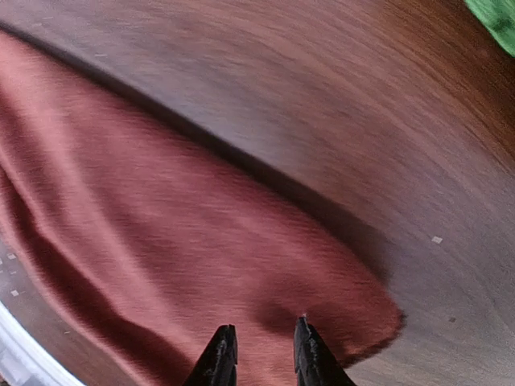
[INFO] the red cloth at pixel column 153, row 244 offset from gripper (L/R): 5 centimetres to the left.
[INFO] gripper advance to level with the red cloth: 3 centimetres.
